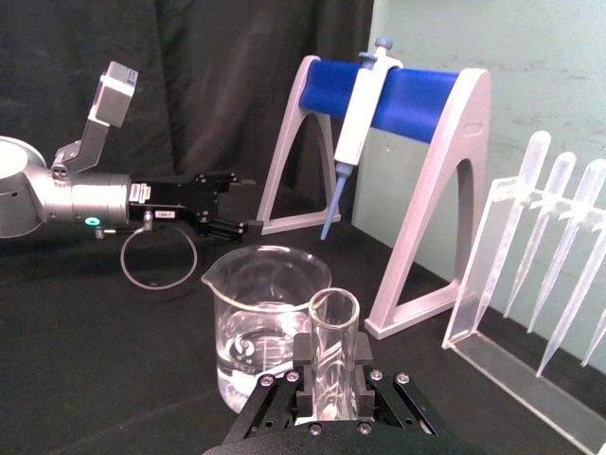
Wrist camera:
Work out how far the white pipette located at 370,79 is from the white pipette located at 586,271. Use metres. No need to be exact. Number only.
0.27
